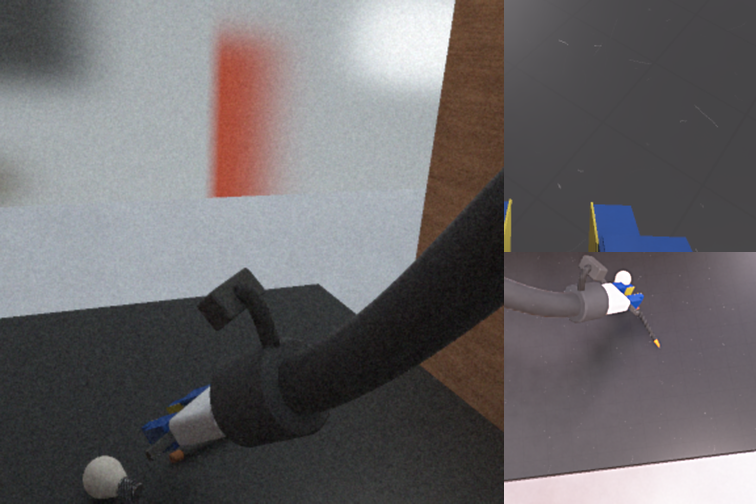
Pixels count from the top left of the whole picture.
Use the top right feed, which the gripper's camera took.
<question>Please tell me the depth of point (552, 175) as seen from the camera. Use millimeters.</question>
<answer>Roughly 231 mm.</answer>
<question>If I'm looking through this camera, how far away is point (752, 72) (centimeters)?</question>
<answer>Approximately 30.0 cm.</answer>
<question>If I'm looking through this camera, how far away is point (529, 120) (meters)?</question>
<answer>The depth is 0.245 m.</answer>
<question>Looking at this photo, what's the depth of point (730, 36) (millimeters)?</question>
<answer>It's 314 mm away.</answer>
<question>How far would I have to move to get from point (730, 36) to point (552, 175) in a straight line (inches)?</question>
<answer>They're about 5.5 in apart.</answer>
